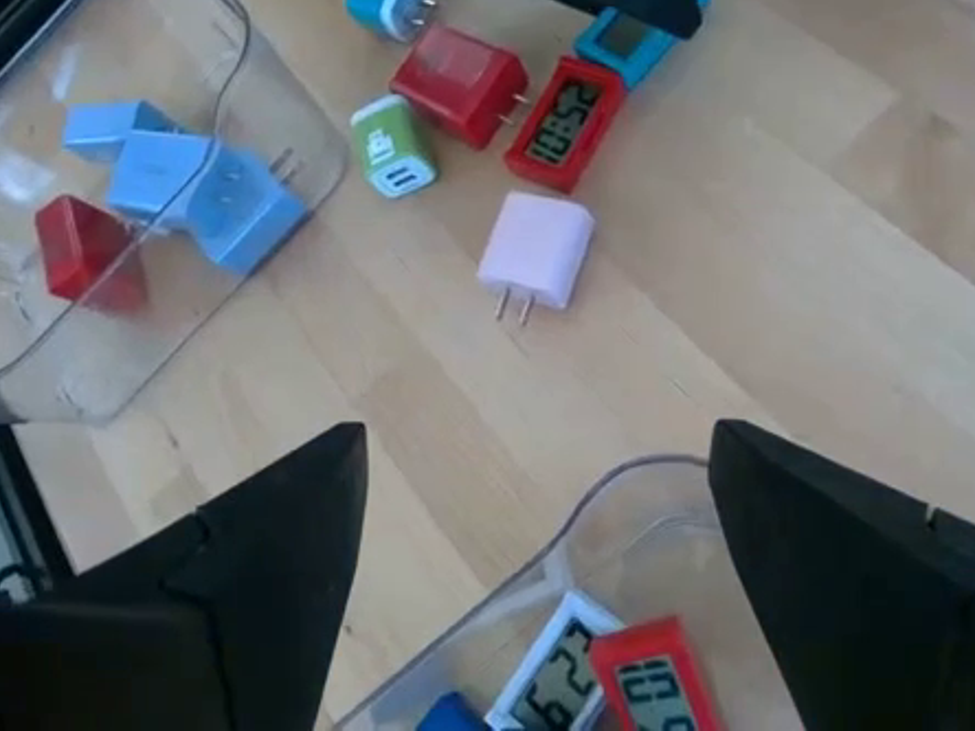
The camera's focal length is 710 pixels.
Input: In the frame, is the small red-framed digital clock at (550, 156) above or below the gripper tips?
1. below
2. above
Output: 2
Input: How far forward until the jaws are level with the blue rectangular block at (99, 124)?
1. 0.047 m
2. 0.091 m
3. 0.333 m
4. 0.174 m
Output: 3
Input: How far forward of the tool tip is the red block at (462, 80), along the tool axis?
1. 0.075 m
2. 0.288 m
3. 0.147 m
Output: 2
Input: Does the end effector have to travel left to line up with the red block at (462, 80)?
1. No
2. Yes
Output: 2
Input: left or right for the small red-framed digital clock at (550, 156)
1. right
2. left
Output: 1
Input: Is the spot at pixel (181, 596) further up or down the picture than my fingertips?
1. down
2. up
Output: 1
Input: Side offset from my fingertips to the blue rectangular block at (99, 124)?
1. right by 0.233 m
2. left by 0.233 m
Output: 2
